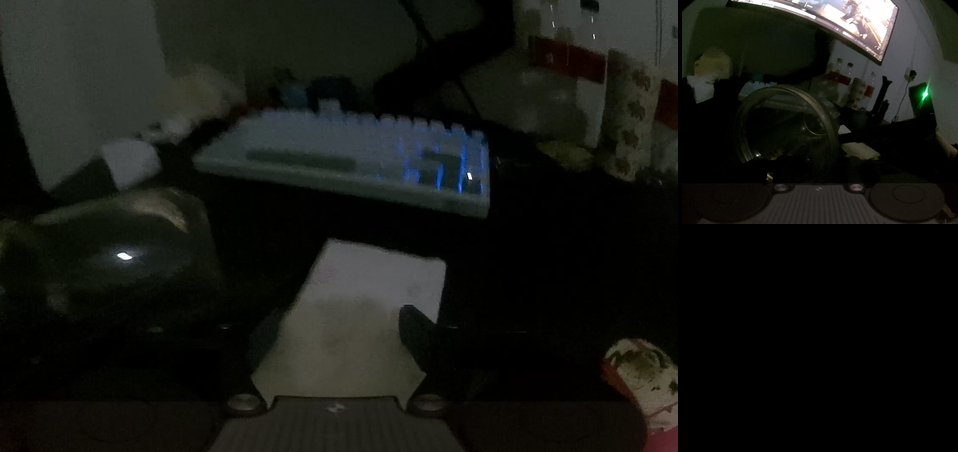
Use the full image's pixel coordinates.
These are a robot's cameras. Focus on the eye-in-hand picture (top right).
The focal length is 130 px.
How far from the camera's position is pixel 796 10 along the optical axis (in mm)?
251

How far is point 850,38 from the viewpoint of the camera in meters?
0.353

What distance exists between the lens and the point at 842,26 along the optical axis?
321 millimetres

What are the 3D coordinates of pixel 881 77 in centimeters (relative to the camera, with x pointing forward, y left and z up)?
(79.7, -43.9, 29.2)

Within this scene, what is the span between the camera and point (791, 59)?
1.756ft

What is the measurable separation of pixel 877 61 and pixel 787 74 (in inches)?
15.64

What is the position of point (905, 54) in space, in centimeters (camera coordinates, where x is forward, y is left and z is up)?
(80.9, -74.0, 54.6)

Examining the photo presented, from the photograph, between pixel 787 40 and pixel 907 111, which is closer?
pixel 787 40

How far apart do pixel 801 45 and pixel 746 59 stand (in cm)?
25.5

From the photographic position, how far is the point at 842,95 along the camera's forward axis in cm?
74.3

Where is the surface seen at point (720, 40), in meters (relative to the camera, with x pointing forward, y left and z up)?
(0.357, 0.425, 0.340)

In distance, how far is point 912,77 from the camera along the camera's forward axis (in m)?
0.939

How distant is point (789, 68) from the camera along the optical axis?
0.550 metres

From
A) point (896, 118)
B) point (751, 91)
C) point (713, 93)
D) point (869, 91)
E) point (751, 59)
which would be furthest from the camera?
point (896, 118)

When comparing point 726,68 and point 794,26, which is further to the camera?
point 794,26

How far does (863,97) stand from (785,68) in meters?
0.411

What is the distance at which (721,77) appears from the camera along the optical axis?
1.021 ft

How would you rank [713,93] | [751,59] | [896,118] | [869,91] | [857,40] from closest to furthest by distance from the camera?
1. [713,93]
2. [857,40]
3. [751,59]
4. [869,91]
5. [896,118]

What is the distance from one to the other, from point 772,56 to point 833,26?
1.009ft

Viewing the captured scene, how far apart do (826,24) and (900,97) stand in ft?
3.226

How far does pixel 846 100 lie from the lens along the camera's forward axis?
2.095 feet

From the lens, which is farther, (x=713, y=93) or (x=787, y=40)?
(x=787, y=40)

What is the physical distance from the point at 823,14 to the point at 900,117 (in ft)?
3.528
